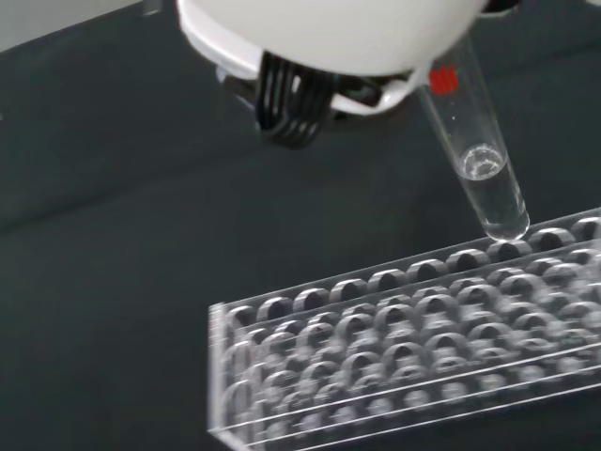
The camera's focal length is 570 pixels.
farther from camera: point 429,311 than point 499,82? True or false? False
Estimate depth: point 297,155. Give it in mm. That's 524 millimeters.
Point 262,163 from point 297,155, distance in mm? Around 34 millimeters, point to point.
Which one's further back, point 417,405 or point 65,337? I think point 65,337.
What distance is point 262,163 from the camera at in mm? Looks like 531 millimeters.
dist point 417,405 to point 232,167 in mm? roughly 279 millimeters
